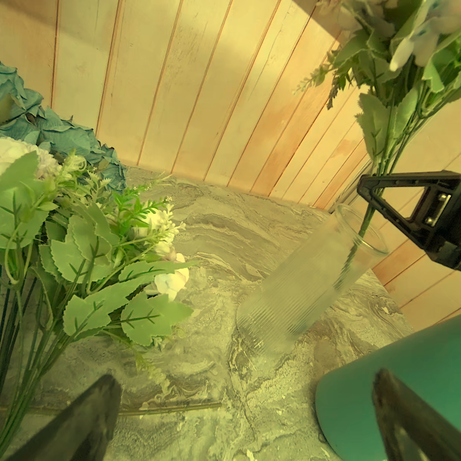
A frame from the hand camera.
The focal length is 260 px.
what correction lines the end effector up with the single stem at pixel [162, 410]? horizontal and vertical left by 7.6 cm / down by 16.1 cm
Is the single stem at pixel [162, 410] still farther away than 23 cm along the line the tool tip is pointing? nope
